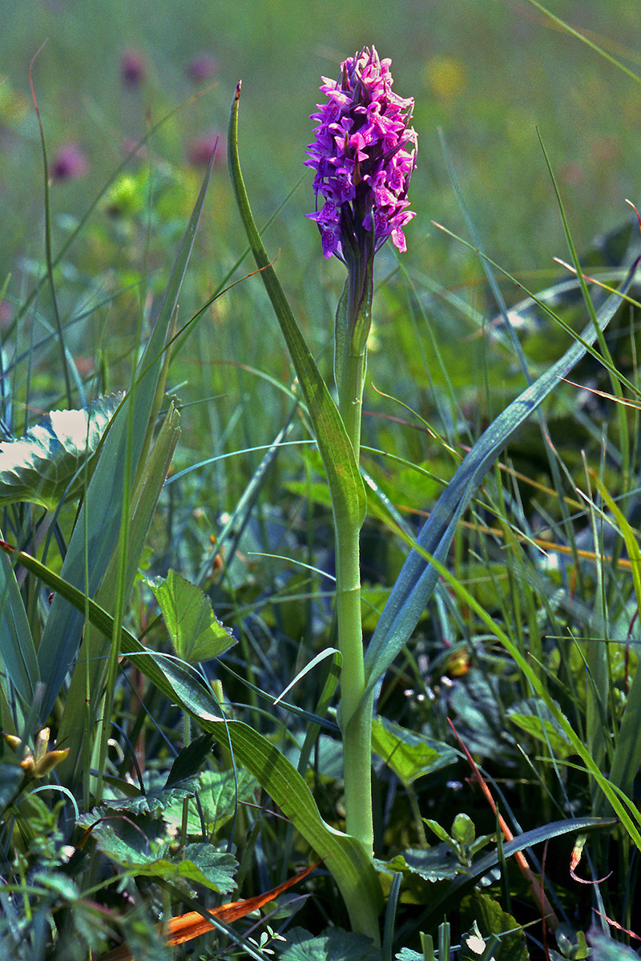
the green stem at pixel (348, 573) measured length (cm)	18.0
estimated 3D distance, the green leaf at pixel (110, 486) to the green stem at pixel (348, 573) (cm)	8.1
